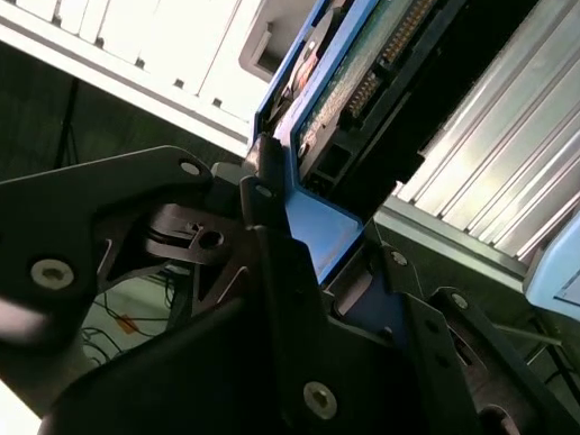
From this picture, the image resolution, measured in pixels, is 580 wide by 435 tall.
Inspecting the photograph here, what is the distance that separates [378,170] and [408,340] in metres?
0.053

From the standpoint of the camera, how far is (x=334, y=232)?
0.135m

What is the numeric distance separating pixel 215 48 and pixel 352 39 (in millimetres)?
298

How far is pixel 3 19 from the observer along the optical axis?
38.9 cm

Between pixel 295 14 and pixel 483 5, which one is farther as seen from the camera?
pixel 295 14

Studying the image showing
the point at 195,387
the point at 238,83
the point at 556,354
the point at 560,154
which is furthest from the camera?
the point at 556,354

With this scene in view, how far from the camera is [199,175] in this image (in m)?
0.108

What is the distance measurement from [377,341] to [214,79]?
1.236 ft

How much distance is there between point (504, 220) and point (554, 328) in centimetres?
136.5

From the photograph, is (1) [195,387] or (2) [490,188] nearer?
(1) [195,387]

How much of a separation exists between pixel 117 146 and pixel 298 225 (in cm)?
131.8

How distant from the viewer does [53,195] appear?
8.1 cm

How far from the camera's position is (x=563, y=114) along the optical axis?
17.69 inches

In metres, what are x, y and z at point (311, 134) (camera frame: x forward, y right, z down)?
(0.144, 0.007, -0.027)

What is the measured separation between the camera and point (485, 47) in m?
0.109

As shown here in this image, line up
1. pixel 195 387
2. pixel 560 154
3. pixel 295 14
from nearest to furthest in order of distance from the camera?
pixel 195 387 < pixel 295 14 < pixel 560 154

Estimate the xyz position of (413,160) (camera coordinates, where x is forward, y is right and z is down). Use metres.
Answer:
(0.125, 0.034, -0.016)

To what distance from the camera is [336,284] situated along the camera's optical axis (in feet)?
0.438

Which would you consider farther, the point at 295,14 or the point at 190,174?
the point at 295,14

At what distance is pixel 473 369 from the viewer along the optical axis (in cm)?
11.1

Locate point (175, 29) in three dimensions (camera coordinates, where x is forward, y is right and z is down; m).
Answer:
(0.398, -0.103, -0.170)

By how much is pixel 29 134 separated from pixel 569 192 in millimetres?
1372

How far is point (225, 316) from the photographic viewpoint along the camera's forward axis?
0.257 ft
